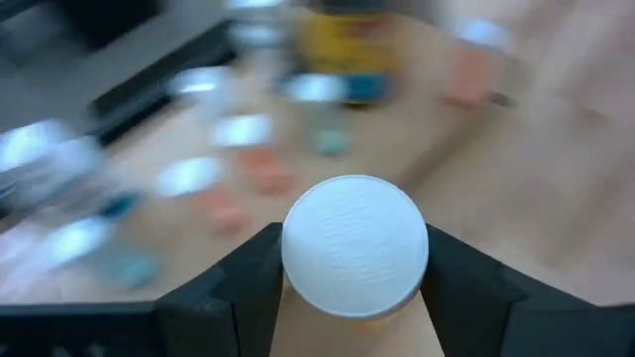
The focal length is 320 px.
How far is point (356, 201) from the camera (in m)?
0.103
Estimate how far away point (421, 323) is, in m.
0.220
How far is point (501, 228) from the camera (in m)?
0.242
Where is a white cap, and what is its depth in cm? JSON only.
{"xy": [354, 259], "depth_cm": 9.5}
